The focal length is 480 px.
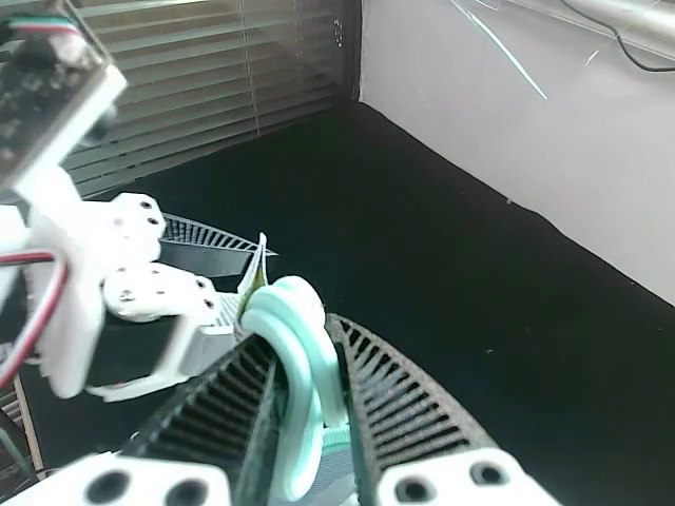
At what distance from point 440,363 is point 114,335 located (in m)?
0.375

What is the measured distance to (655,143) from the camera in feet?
1.460

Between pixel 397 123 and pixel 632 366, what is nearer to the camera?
pixel 632 366

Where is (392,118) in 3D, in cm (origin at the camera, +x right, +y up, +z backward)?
(9.1, 19.9, -74.8)

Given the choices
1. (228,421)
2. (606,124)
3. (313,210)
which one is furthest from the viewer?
(313,210)

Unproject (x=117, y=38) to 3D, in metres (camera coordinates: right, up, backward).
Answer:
(-0.256, 0.245, -0.567)

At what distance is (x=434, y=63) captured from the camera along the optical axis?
24.51 inches

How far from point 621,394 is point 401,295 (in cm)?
23.5

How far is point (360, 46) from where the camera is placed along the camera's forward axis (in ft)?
2.436

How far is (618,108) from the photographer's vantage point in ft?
1.494

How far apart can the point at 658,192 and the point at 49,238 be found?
20.12 inches

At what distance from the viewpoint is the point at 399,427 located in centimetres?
9.2

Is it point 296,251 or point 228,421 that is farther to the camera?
point 296,251

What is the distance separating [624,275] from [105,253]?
577 mm

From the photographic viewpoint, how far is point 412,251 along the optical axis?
0.608 meters

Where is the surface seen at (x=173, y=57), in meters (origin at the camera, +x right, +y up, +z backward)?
(-0.206, 0.241, -0.614)

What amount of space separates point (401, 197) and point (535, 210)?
0.583 ft

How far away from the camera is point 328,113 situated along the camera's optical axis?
837mm

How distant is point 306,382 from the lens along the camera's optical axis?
113 mm

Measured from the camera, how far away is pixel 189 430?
0.300 ft

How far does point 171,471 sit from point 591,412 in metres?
0.469

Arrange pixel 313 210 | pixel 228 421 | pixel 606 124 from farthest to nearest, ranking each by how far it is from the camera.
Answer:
pixel 313 210, pixel 606 124, pixel 228 421
